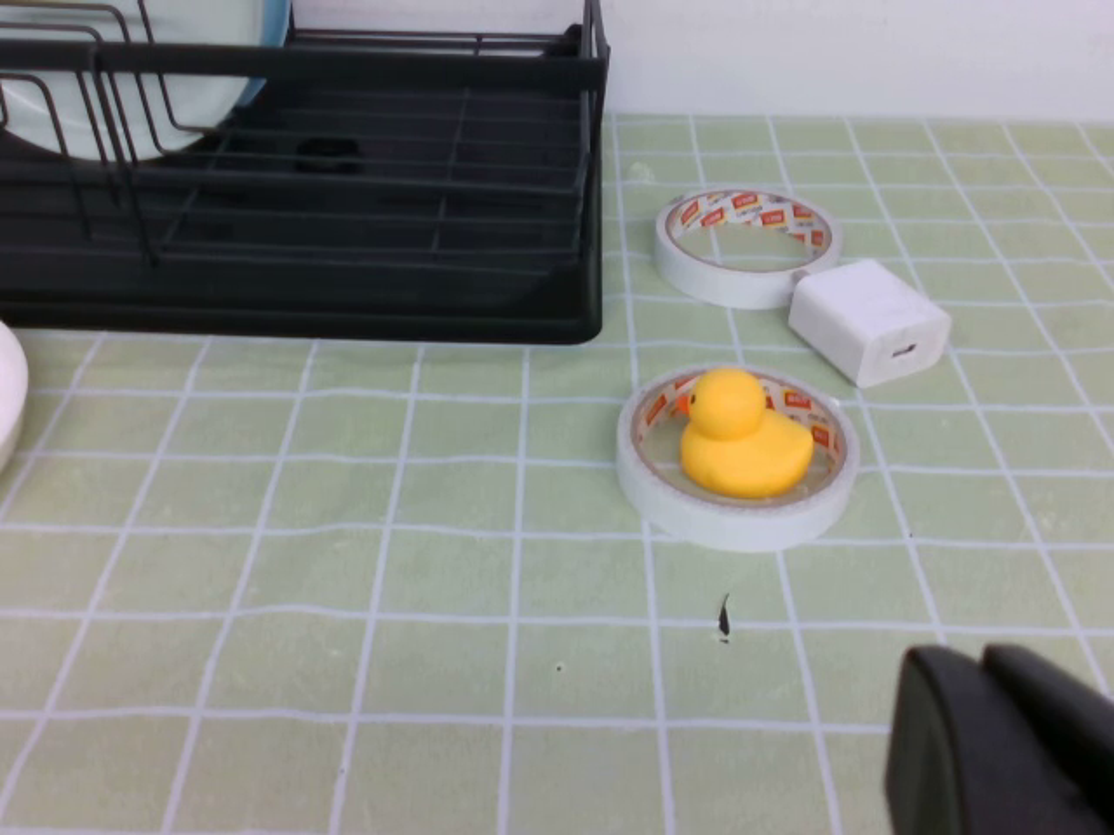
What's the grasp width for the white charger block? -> roughly 6.5 centimeters
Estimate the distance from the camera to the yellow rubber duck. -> roughly 40.7 centimeters
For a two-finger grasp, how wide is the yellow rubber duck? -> roughly 5.2 centimeters
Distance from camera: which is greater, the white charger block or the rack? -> the rack
